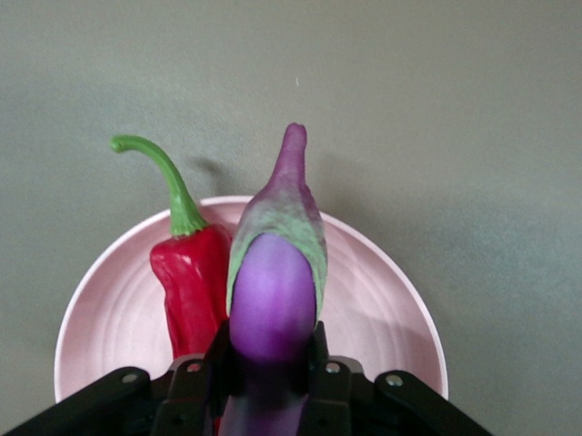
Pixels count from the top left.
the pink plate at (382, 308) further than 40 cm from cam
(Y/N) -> N
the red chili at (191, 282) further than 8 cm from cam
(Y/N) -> Y
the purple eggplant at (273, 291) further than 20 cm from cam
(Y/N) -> N
